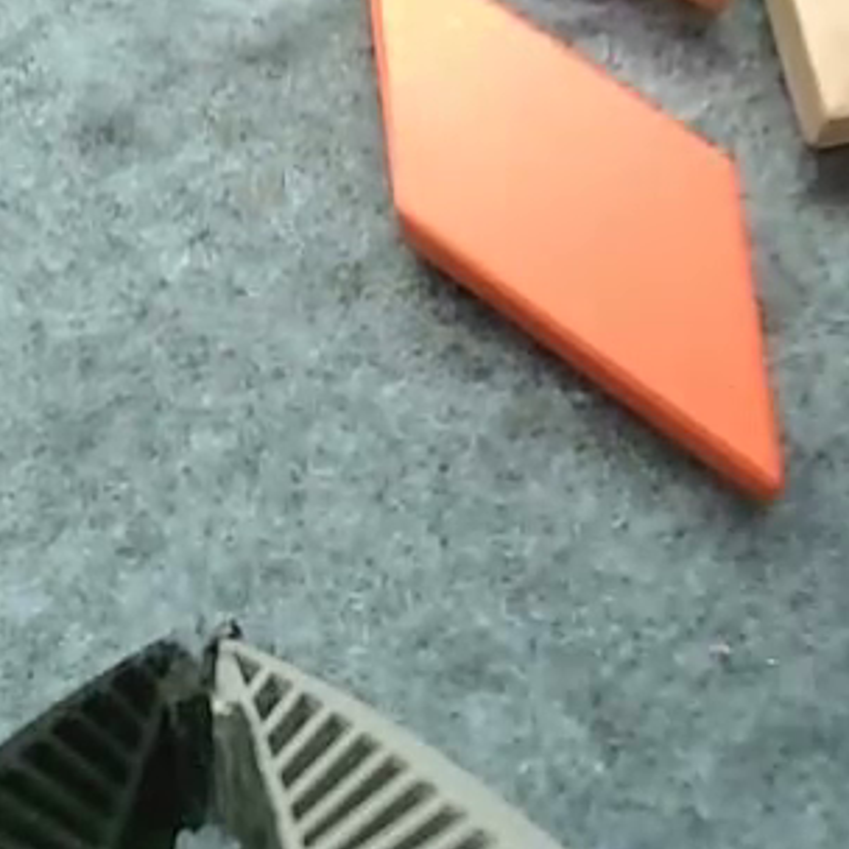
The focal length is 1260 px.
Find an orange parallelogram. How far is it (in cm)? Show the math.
Position in the image: (576, 199)
Edge pixels: (494, 312), (650, 100)
Apparent size = sqrt((650 - 494)^2 + (312 - 100)^2) = 263 px
Real size: about 2.7 cm
Depth = focal length * real size / apparent size = 1260 * 2.7 / 263 = 12.9 cm
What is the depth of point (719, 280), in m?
0.13
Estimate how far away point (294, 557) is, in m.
0.14
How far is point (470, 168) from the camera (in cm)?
13.2
